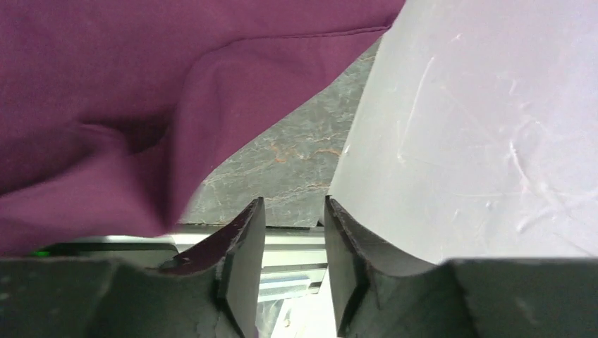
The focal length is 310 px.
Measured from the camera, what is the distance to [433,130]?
338 mm

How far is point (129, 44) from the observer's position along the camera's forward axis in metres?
0.21

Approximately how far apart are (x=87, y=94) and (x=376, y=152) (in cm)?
30.3

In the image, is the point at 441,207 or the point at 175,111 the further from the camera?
the point at 441,207

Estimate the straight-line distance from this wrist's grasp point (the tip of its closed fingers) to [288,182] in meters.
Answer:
0.19

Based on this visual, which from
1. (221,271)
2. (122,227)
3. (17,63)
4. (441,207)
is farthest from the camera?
(441,207)

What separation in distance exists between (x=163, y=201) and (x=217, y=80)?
4.32 inches

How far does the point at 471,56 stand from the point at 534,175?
138 mm

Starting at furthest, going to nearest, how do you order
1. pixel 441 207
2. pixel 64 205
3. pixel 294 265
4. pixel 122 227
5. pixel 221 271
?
1. pixel 294 265
2. pixel 441 207
3. pixel 122 227
4. pixel 64 205
5. pixel 221 271

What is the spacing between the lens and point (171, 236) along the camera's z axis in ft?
0.91

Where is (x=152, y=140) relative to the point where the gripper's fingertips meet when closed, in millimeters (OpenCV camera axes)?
(-113, -40, 91)

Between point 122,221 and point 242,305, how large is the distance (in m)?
0.20

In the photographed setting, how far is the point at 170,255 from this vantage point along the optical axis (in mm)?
269

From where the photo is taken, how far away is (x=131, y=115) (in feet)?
0.74

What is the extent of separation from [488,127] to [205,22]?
10.75 inches

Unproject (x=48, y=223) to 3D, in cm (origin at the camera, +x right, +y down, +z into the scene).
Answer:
(-17.6, 3.8, 21.4)

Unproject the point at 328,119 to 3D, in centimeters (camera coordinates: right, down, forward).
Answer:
(3.4, -5.6, 33.7)

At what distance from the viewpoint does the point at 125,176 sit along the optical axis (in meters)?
0.23

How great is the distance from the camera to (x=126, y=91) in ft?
0.71

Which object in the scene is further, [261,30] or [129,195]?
[261,30]

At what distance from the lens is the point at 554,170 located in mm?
252

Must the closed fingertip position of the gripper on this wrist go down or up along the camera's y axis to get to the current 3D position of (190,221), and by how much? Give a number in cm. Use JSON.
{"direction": "down", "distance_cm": 3.1}

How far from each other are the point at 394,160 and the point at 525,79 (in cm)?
14.9

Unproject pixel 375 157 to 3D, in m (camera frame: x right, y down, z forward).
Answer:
(0.099, -0.016, 0.385)

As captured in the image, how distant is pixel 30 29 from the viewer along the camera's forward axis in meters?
0.18

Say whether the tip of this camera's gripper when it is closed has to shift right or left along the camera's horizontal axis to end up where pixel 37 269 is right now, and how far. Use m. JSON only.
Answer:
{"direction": "left", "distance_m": 0.027}

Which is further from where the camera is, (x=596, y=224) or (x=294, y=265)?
(x=294, y=265)
